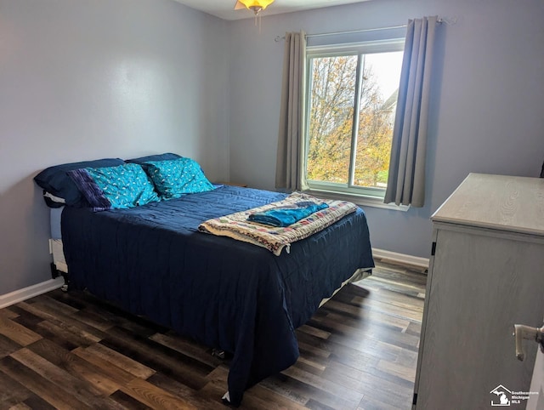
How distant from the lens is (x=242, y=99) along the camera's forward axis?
4.40 m

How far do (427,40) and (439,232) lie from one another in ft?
7.87

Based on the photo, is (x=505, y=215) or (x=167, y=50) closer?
(x=505, y=215)

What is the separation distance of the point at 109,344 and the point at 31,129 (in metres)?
1.65

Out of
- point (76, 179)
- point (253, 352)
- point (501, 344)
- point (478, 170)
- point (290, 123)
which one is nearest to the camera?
point (501, 344)

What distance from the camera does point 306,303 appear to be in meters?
2.22

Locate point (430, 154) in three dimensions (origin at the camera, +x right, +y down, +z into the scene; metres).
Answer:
(1.46, -0.47, 3.41)

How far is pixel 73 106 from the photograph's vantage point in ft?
9.60

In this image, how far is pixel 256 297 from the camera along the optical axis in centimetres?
183

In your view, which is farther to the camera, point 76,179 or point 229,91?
point 229,91

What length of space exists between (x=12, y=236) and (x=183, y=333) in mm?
1545

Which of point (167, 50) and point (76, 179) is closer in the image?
point (76, 179)

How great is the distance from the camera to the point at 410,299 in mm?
2912

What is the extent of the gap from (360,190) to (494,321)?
259 cm

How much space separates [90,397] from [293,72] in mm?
3318

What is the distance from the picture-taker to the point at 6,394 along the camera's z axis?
1.81 meters

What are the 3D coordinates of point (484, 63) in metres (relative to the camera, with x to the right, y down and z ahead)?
(1.78, -1.18, 3.09)

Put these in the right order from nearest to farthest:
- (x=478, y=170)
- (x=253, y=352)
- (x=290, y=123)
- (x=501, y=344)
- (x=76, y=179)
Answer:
(x=501, y=344)
(x=253, y=352)
(x=76, y=179)
(x=478, y=170)
(x=290, y=123)

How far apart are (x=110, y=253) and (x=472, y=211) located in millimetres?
2126

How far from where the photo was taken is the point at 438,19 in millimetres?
3182

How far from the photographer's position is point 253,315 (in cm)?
182

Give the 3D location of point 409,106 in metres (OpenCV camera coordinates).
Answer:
(1.23, -0.88, 3.32)

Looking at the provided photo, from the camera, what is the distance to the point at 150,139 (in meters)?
3.63
